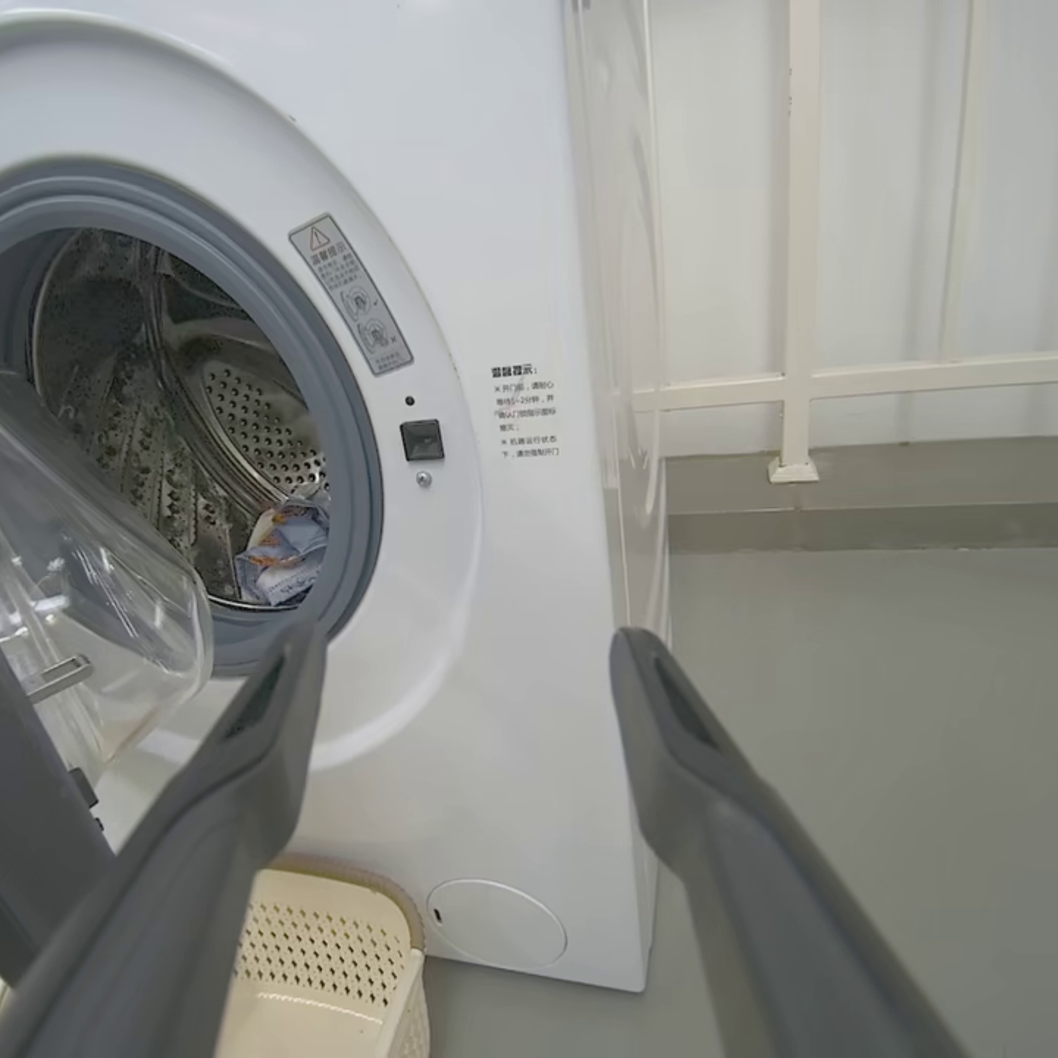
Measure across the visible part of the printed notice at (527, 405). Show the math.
Real size ≈ 4.7 cm
Edges: (520, 363), (536, 459)
Apparent size = √((536 - 520)² + (459 - 363)²) = 97 px
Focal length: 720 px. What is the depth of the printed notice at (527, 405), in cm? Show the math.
Depth = focal length · real size / apparent size = 720 · 4.7 / 97 = 34.9 cm
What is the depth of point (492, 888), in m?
0.49
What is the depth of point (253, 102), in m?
0.33
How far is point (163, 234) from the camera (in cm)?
37.0
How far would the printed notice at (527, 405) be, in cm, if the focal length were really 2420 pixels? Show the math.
Depth = focal length · real size / apparent size = 2420 · 4.7 / 97 = 117.3 cm
